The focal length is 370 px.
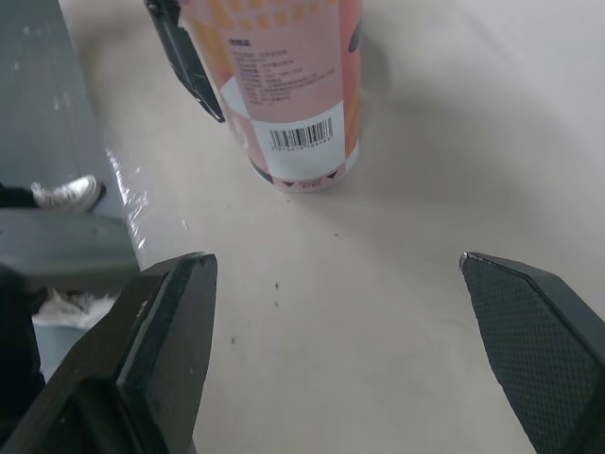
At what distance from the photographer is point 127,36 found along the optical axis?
26.2 centimetres

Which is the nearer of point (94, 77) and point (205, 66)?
point (205, 66)

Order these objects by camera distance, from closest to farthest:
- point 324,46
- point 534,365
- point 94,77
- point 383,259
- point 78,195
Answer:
point 534,365 → point 324,46 → point 383,259 → point 94,77 → point 78,195

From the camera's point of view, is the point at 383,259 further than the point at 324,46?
Yes

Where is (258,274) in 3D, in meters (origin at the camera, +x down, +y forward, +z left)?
(0.022, 0.175, 0.021)

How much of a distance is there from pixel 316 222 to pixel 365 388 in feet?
0.258

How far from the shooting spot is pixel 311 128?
0.488 ft

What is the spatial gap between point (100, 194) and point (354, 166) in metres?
1.097

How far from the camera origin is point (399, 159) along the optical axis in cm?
19.7

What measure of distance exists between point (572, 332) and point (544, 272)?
0.056 feet

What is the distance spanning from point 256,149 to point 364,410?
0.117 meters

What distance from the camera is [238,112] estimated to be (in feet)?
0.473

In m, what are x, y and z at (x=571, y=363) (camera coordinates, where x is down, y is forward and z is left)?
(0.023, 0.062, -0.046)

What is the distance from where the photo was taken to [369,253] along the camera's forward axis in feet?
0.576

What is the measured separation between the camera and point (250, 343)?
0.161m

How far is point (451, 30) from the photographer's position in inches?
9.38

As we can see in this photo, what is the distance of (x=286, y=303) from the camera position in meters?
0.168

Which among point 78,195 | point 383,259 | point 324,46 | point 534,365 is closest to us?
point 534,365

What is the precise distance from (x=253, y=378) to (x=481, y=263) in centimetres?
10.5

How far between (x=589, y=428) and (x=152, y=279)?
0.265 ft

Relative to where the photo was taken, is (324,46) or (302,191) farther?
(302,191)

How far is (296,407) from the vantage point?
14.8cm

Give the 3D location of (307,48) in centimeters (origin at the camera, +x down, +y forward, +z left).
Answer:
(-5.7, 11.7, -0.2)
